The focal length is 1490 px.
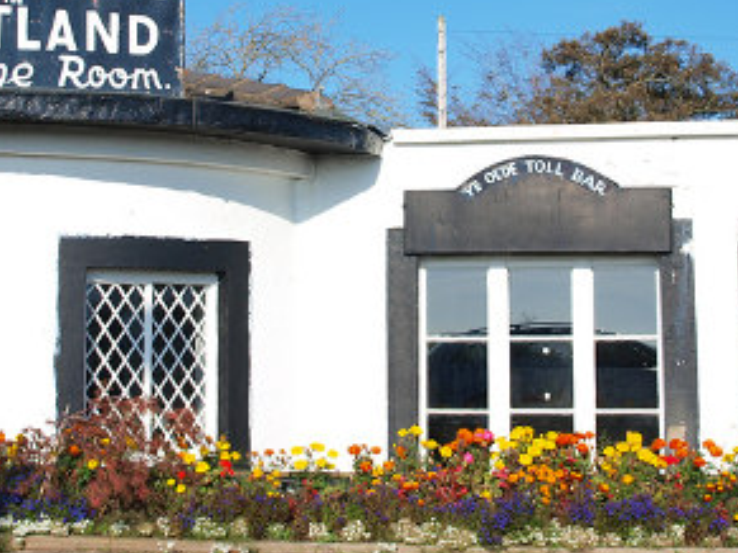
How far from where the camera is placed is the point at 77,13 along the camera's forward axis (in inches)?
387

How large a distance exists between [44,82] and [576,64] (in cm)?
2958

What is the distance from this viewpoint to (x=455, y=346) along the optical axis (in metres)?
10.8

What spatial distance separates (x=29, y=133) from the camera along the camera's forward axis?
9670 millimetres

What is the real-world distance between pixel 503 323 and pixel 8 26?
4.00m

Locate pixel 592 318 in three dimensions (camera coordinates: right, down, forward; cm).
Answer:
(158, 29, 1054)

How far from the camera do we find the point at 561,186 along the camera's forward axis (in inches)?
411

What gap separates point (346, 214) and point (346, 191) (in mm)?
169

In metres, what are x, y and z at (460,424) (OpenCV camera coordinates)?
(0.66, 1.06, 10.73)

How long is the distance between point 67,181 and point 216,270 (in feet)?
4.02

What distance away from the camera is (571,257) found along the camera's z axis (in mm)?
10580

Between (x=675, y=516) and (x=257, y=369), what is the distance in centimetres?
324

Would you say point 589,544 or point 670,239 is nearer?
point 589,544

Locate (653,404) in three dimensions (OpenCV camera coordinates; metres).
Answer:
(1.98, 0.89, 10.41)

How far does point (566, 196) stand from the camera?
10417mm

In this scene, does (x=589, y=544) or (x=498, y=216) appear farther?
(x=498, y=216)

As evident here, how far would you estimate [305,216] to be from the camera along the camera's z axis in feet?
36.2

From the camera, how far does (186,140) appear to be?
10.2 metres

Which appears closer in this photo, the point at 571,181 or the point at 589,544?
the point at 589,544

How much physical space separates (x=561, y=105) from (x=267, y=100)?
1017 inches

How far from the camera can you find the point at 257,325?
1060cm
